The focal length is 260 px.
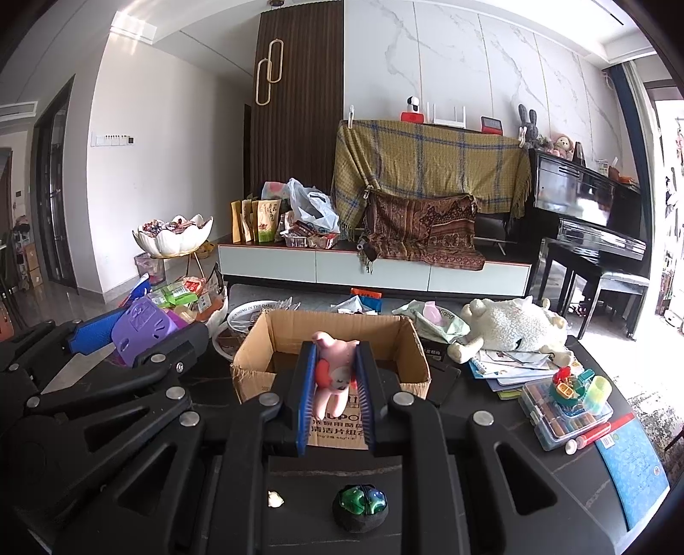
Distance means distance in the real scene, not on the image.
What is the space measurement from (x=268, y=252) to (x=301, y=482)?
1.364 metres

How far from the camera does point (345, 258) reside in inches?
57.02

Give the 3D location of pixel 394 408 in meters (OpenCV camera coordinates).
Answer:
(0.019, 0.041, 0.073)

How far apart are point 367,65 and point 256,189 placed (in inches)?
48.07

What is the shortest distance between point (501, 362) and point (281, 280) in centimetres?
132.2

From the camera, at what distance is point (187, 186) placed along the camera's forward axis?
2.519 metres

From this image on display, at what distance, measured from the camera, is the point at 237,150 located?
3.411 metres

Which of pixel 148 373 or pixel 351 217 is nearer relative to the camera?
pixel 148 373

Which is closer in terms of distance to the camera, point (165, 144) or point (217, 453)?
point (217, 453)

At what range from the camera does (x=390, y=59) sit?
1.318 meters

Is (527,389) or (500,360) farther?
(500,360)

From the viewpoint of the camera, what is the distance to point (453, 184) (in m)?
1.394

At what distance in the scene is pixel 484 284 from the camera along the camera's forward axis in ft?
4.409

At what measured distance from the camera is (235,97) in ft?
9.674

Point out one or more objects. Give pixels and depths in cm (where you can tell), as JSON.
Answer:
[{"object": "crayon case", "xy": [564, 410]}, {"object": "plush sheep", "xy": [508, 326], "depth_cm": 44.4}, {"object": "table", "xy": [570, 478]}, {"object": "tiny shell", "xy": [274, 498], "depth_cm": 22.2}]

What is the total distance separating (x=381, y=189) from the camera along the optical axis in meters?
1.490

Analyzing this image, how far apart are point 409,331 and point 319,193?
1.344 m

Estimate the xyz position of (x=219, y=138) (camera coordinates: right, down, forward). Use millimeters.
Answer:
(-1540, -1862, 2897)
